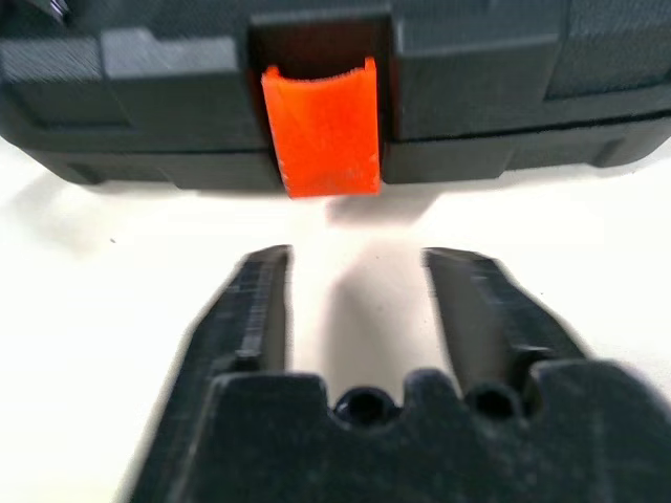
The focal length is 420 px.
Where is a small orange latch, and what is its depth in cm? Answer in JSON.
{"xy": [325, 117], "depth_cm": 9.7}
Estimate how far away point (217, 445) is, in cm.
5.3
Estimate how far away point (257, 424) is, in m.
0.055
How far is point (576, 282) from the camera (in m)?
0.127
